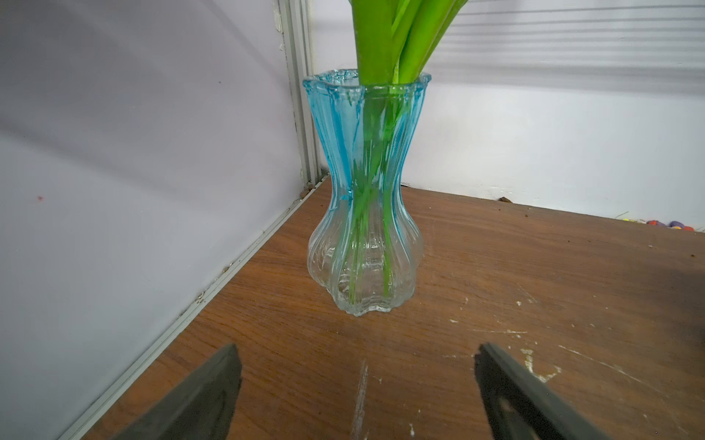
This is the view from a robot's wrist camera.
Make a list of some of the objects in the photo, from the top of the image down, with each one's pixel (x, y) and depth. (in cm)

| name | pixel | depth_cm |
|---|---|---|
| green plant | [395, 39] | 12.8 |
| blue glass vase | [366, 249] | 20.7 |

